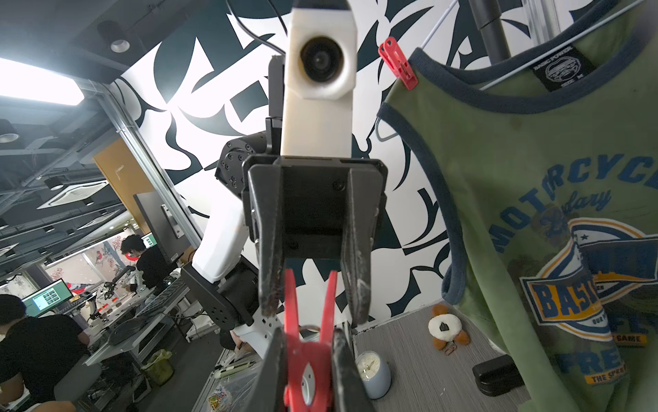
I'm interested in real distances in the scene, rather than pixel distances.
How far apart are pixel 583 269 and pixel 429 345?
39.9 cm

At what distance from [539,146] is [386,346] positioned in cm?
56.5

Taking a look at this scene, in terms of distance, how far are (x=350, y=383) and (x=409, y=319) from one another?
2.330 ft

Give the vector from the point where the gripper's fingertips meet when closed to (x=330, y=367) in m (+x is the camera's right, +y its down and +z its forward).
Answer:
(0.004, -0.006, -0.025)

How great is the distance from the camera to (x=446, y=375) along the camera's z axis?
49.5cm

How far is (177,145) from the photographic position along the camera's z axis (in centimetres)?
65.2

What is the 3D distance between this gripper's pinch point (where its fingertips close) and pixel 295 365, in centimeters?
2.6

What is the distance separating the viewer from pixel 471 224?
10.75 inches

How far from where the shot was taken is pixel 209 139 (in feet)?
2.100

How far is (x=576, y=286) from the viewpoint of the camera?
261mm

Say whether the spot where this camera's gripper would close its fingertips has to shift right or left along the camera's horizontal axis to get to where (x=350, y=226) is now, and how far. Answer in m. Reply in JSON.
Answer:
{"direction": "right", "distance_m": 0.018}

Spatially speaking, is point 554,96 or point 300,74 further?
point 554,96

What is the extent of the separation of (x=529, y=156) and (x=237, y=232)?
36.8 cm

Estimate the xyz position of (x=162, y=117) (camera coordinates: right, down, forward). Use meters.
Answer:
(-0.425, -0.231, 0.634)

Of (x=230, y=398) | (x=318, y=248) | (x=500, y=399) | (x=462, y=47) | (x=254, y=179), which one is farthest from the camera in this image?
(x=230, y=398)

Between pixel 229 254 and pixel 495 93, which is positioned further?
pixel 229 254

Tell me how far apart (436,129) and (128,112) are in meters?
0.775

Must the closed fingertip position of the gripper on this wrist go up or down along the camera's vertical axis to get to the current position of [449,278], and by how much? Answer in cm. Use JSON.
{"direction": "down", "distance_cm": 4.4}

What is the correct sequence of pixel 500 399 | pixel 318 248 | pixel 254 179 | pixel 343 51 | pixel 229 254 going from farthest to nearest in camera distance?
pixel 500 399 → pixel 229 254 → pixel 318 248 → pixel 254 179 → pixel 343 51

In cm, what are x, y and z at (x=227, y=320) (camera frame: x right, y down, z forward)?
(-14.9, 17.5, 38.5)

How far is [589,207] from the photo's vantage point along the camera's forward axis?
0.271 meters

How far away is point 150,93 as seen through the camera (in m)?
0.619

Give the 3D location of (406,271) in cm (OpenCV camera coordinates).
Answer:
(28.1, 18.5, 72.2)

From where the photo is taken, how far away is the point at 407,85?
0.823ft

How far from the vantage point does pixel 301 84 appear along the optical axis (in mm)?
123

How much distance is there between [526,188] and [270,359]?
12.18 inches

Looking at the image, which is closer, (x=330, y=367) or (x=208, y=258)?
(x=330, y=367)
